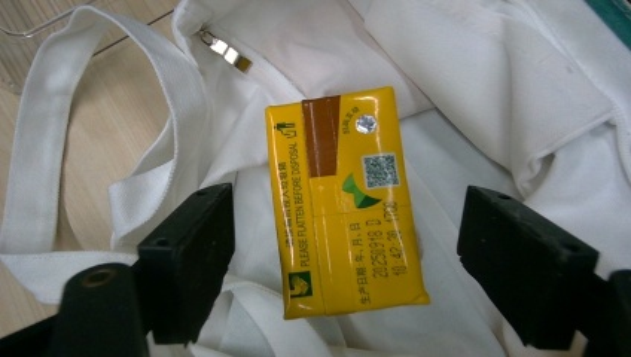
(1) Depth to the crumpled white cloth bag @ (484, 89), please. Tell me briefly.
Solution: Approximately 18 cm.
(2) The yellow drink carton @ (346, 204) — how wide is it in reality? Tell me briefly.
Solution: Just about 4 cm.
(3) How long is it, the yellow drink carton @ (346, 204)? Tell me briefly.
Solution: Around 6 cm long.
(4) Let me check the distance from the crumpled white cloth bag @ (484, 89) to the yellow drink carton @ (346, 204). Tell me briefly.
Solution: Best guess: 14 cm.
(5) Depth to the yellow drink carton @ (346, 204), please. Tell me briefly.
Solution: Around 9 cm.
